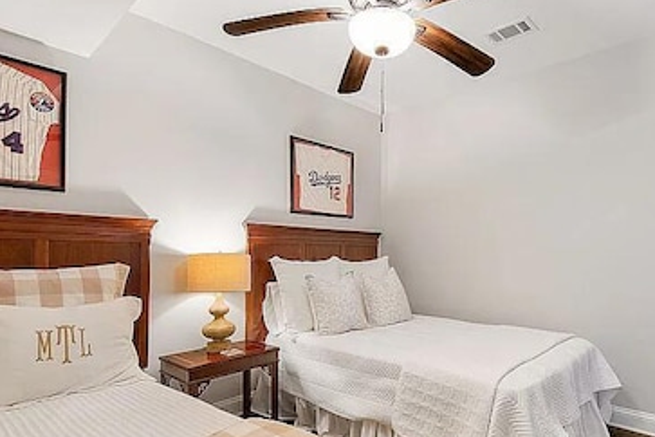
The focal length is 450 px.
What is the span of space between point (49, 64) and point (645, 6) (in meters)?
3.22

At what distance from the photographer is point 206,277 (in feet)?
8.88

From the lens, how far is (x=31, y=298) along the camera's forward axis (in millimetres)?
1978

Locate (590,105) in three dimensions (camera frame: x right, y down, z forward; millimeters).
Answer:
(1843, -772, 3001)

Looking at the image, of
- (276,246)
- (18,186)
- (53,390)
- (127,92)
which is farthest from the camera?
(276,246)

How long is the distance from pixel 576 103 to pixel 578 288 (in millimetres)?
1302

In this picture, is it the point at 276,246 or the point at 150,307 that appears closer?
the point at 150,307

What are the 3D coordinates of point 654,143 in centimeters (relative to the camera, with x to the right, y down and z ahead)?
(209, -47, 269)

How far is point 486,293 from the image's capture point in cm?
344

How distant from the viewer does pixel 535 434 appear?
1719 mm

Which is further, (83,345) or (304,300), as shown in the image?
(304,300)

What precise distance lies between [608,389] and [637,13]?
2210 millimetres

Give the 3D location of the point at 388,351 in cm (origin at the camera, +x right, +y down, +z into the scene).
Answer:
(36, 75, 242)

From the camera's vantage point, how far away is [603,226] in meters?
2.86

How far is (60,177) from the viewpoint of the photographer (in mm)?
2463

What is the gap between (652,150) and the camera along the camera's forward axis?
2691mm

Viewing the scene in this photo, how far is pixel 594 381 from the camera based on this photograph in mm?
2345

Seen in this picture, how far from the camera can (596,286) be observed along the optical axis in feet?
9.36

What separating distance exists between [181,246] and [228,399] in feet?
3.49

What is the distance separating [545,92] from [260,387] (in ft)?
9.71

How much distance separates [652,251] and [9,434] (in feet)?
10.9

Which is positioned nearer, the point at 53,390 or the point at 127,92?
the point at 53,390

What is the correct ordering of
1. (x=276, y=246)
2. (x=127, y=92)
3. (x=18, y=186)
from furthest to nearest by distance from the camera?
(x=276, y=246)
(x=127, y=92)
(x=18, y=186)
